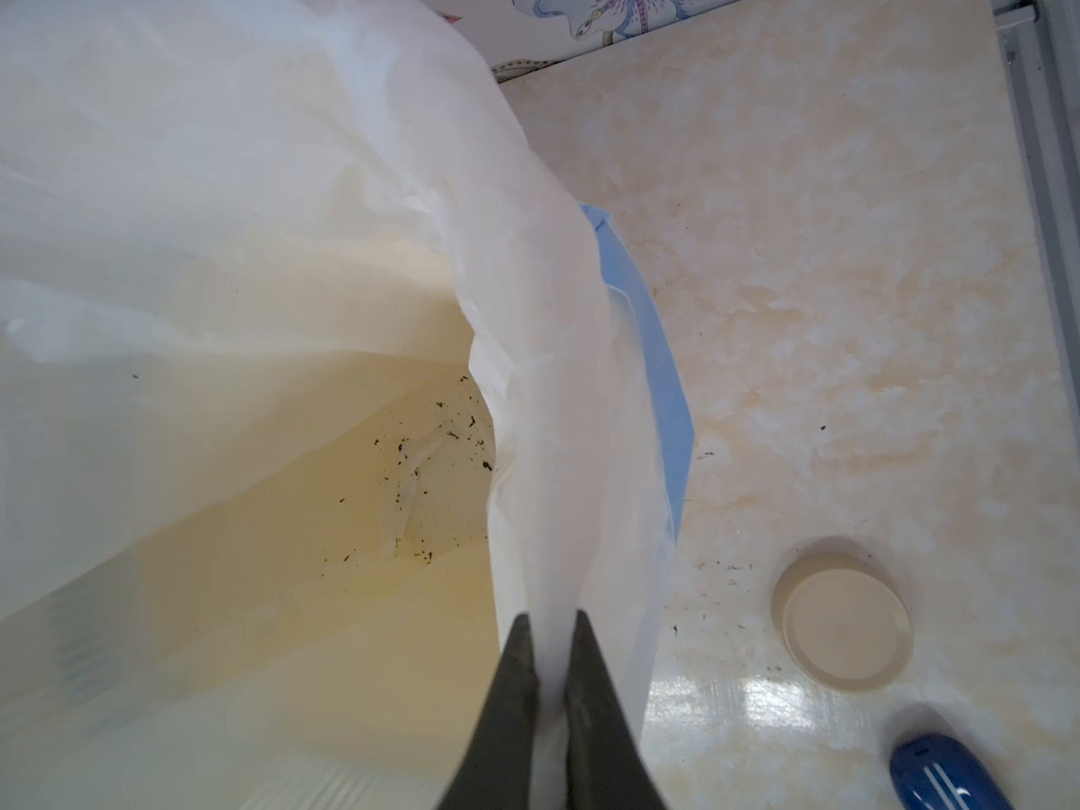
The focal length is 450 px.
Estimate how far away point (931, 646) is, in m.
0.312
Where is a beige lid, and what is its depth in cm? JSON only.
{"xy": [840, 617], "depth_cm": 31.2}
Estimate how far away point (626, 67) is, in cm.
37.5
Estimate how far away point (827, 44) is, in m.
0.338
